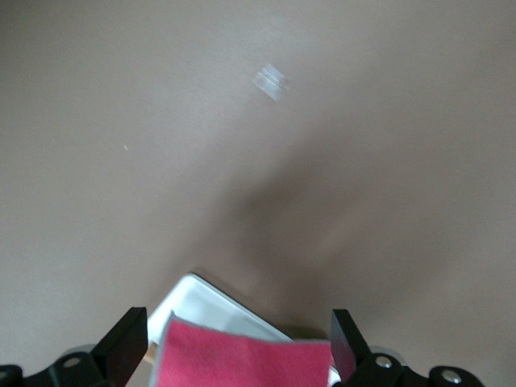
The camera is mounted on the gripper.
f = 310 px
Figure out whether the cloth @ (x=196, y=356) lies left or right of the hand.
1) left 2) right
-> 1)
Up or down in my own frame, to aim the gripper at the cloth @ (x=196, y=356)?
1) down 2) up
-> 1)
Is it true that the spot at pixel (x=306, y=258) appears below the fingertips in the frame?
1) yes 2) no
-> 2)
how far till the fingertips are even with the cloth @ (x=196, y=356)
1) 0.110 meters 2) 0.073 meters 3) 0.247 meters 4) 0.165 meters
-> 1)
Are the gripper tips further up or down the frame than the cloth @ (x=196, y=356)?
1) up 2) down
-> 1)
